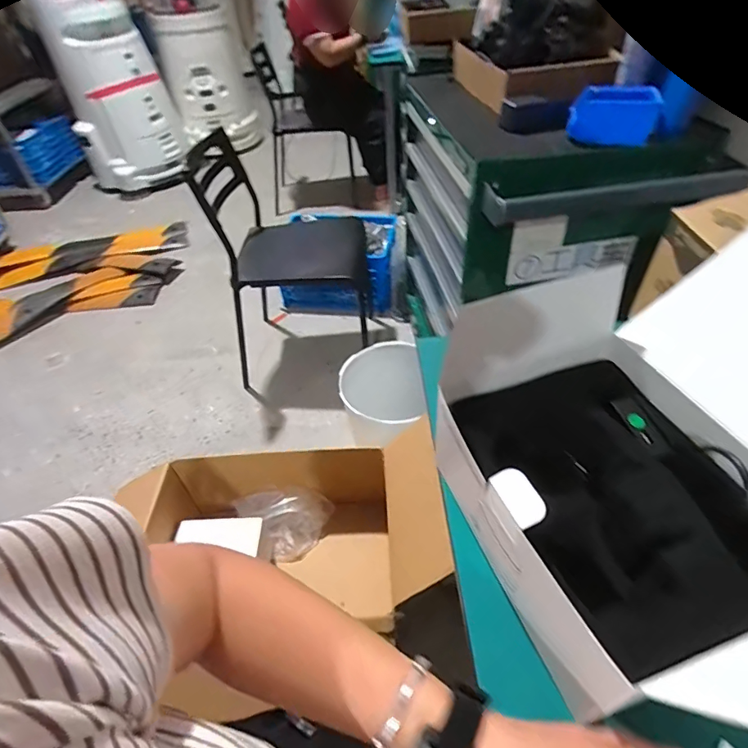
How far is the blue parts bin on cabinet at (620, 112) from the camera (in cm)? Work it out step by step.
Opposite edges: (569, 115), (660, 116)
True span ~ 16.5 cm
Span in pixels = sqrt((660 - 569)**2 + (116 - 115)**2) = 91 px
Focal length ~ 460 px
Distance = focal length * true span / span in pixels = 460 * 16.5 / 91 = 83.4 cm
